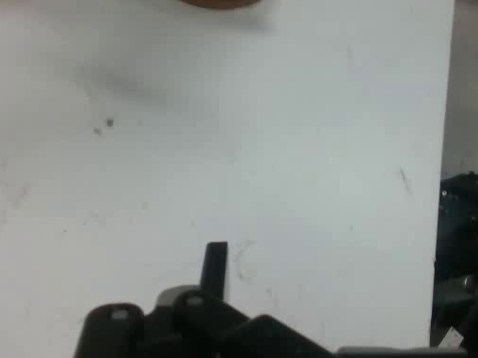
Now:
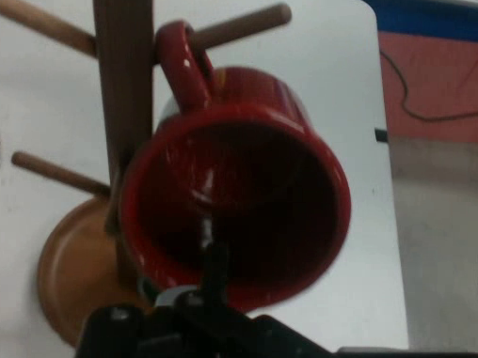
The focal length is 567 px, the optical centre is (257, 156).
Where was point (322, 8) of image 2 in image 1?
out of view
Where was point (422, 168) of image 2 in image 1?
out of view
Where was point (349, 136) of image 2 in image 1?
out of view
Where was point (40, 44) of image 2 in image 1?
out of view
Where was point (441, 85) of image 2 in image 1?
out of view
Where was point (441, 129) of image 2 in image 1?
out of view
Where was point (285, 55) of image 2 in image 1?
out of view
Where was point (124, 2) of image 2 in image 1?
out of view
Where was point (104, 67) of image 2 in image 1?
out of view
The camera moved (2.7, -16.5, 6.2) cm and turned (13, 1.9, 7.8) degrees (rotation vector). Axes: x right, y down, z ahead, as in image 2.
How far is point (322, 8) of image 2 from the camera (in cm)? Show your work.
Same point in image 1: out of view, so can't triangulate
Estimated depth ≈ 70.2 cm
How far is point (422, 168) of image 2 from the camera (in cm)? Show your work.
Same point in image 1: out of view, so can't triangulate
Estimated depth ≈ 134.7 cm
